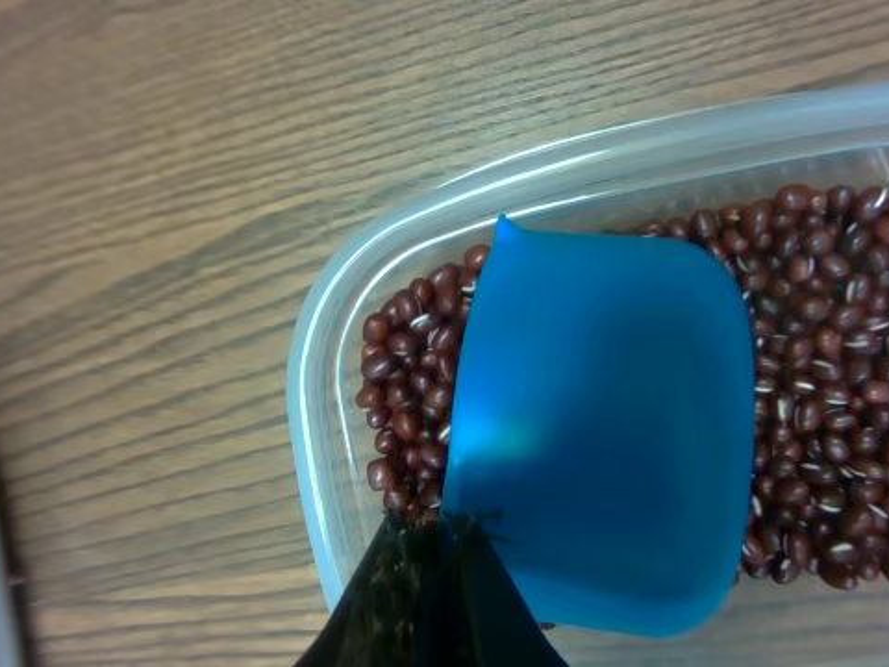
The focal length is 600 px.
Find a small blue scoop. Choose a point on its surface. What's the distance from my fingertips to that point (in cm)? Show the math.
Where the fingertips would meet: pixel (445, 551), depth ≈ 9.5 cm
Small blue scoop: pixel (602, 451), depth ≈ 10.2 cm
Forward = object depth - fingertip depth = 10.2 - 9.5 = 0.7 cm
Right of the fingertips ≈ 2.7 cm
Down from the fingertips ≈ -1.4 cm
Total distance = sqrt(forward^2 + right^2 + down^2) = sqrt(0.7^2 + 2.7^2 + (-1.4)^2) = 3.1 cm
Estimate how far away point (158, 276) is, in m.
0.208
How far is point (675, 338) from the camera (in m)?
0.111
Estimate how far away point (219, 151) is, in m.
0.203
